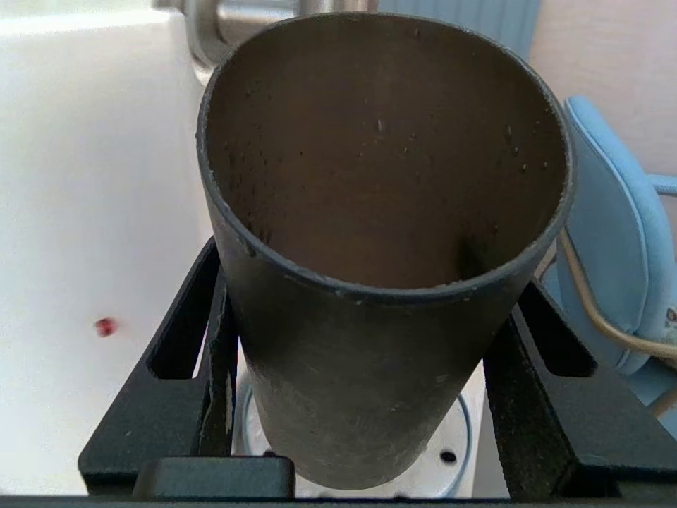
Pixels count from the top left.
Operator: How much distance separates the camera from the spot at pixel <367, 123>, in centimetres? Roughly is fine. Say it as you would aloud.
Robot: fifteen centimetres
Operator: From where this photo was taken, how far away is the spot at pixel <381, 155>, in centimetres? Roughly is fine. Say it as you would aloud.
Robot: sixteen centimetres
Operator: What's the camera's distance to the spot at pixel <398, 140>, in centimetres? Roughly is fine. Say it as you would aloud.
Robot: sixteen centimetres
